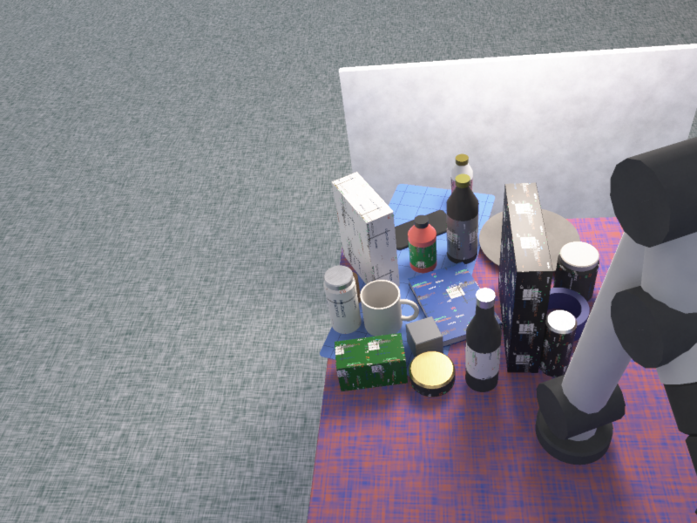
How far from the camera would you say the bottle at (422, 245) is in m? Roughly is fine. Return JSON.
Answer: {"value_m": 1.4}
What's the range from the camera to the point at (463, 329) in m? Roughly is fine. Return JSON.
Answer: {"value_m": 1.3}
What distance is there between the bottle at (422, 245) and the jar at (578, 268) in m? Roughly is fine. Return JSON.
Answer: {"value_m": 0.3}
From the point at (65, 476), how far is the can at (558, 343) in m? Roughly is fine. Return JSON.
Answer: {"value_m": 1.6}
